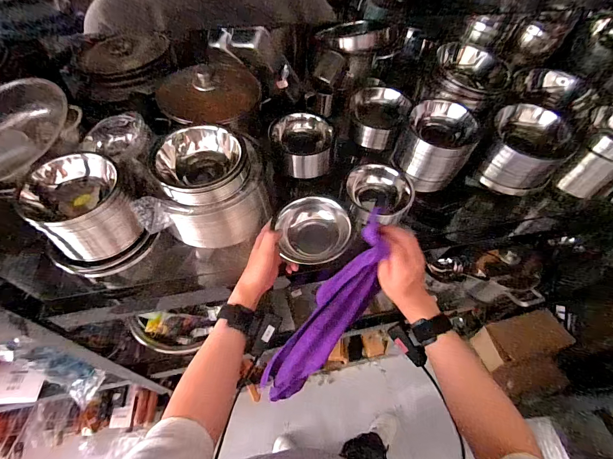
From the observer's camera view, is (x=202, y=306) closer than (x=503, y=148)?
No

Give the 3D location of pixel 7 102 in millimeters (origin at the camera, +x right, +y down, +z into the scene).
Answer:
(-541, -230, 568)

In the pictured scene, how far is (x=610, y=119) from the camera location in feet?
1.949

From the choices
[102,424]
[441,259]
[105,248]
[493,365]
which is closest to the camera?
[105,248]

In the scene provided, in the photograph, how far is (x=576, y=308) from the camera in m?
1.216

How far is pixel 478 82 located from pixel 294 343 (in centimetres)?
68.7

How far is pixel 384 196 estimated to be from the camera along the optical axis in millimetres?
605

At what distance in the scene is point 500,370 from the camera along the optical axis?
1253 millimetres

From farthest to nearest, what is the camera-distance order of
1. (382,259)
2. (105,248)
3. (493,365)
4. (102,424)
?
(493,365) > (102,424) > (105,248) > (382,259)

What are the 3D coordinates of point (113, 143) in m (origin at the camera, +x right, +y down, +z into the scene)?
(-0.356, -0.158, 0.580)

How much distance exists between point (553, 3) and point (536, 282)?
70.1 cm

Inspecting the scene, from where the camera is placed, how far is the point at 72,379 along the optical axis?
2.619 feet

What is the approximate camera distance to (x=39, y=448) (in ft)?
3.594

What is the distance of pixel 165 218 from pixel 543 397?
4.582 ft

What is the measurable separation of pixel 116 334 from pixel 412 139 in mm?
832

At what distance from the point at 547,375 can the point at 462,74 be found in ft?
3.672

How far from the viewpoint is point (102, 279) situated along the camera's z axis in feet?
1.889

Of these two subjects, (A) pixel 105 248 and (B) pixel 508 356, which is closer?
(A) pixel 105 248

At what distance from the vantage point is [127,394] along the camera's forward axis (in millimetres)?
1164

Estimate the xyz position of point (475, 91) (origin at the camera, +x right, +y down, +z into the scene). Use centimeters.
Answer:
(35.6, -29.1, 66.0)

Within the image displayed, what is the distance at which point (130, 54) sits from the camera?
71.6 centimetres

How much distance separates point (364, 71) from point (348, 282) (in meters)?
0.558

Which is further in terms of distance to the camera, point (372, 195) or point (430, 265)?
point (430, 265)
